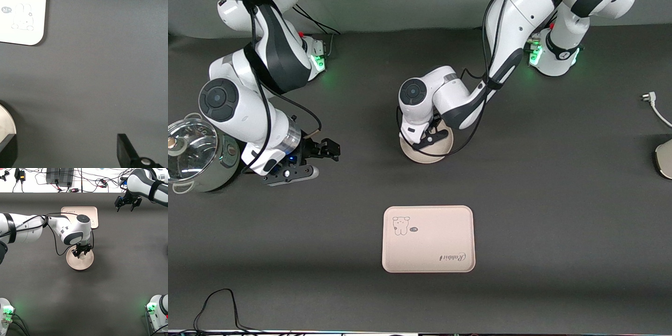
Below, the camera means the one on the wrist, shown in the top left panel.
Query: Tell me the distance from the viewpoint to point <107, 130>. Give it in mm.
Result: about 471 mm
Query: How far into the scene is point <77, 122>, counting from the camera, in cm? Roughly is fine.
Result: about 47 cm
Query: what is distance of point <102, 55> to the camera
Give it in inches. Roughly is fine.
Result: about 17 in
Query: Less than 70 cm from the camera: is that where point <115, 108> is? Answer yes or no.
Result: yes
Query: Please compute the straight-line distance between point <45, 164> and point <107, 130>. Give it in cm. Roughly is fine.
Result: about 22 cm
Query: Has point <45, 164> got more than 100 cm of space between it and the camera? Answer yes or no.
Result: no
